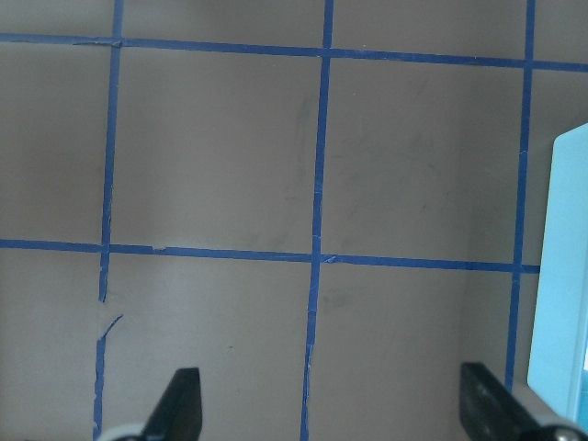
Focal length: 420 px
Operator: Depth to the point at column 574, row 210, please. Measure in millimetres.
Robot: 452 mm
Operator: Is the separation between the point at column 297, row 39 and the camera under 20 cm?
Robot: No
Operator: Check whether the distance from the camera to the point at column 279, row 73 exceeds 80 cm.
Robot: No
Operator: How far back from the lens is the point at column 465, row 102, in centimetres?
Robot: 49.7 cm
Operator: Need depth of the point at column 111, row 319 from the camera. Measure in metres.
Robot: 0.499 m
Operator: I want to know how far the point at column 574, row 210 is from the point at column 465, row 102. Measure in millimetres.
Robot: 168 mm
